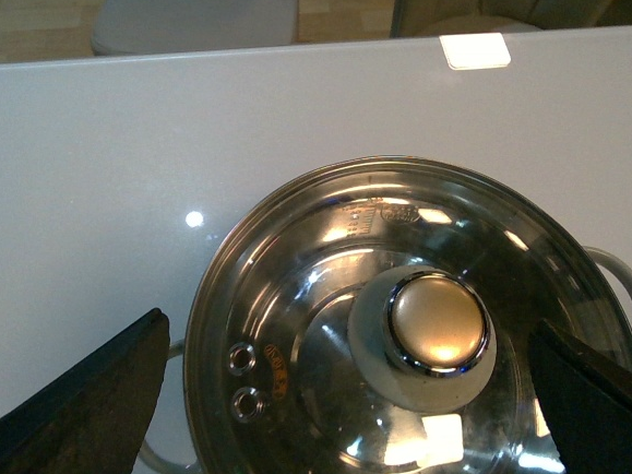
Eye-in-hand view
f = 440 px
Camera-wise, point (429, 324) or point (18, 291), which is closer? Point (429, 324).
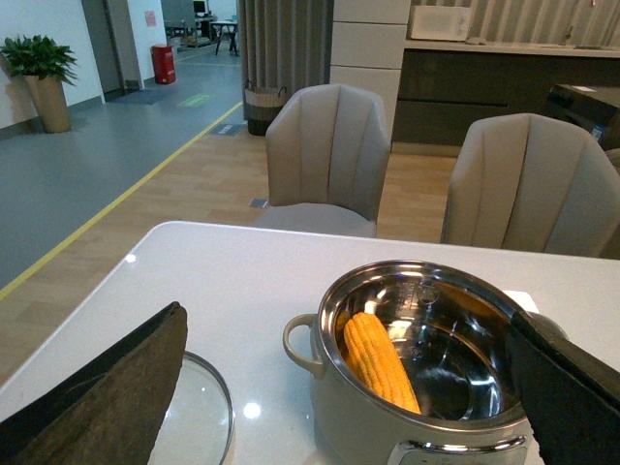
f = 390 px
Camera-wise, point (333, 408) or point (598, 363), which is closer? Point (598, 363).
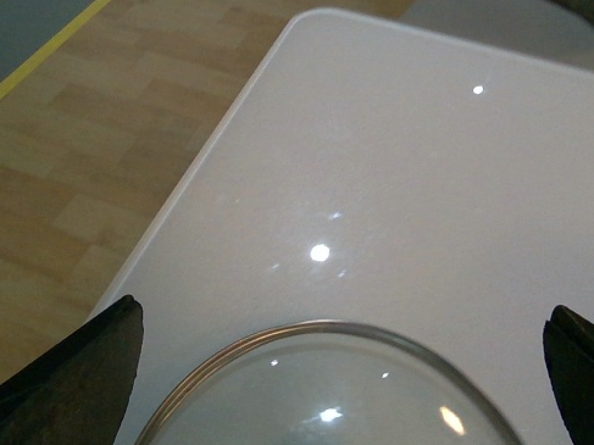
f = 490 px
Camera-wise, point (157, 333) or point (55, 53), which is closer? Point (157, 333).
